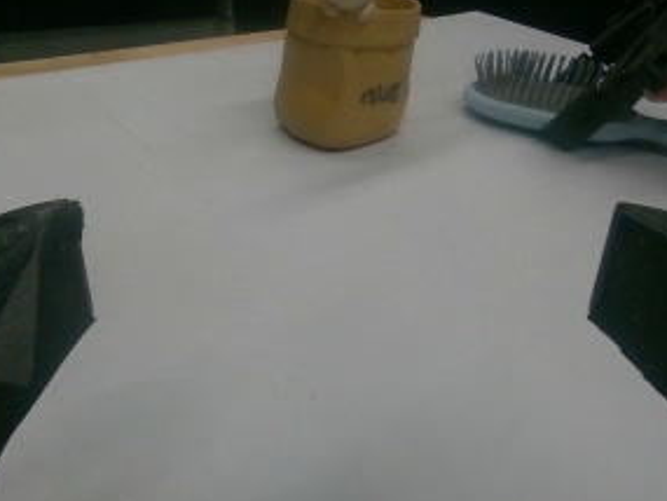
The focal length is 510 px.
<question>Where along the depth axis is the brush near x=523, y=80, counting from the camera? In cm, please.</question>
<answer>About 36.6 centimeters.</answer>
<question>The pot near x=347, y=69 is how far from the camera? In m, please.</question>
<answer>0.276 meters.</answer>
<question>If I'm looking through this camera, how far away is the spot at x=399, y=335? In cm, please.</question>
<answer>It's 18.7 centimeters away.</answer>
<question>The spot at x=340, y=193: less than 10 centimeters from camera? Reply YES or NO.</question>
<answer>NO.</answer>
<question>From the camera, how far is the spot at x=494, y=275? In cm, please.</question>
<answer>It's 22.2 centimeters away.</answer>
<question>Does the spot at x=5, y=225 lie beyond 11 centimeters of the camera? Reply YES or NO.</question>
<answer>NO.</answer>
